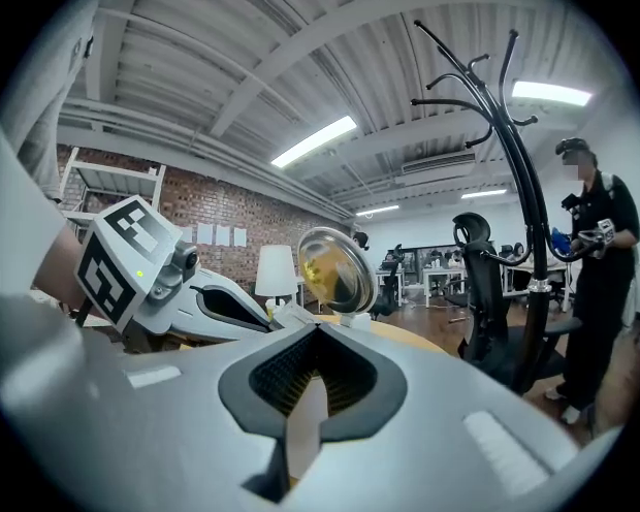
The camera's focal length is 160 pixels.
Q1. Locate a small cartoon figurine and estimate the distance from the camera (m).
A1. I can't find the small cartoon figurine in this picture.

Q2. So which is further, point 304,192 or the lid? Use a full sentence.
A2. Given point 304,192 and the lid, the farther one from the lens is point 304,192.

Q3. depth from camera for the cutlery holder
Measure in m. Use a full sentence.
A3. I can't answer that: there isn't a cutlery holder in the photo.

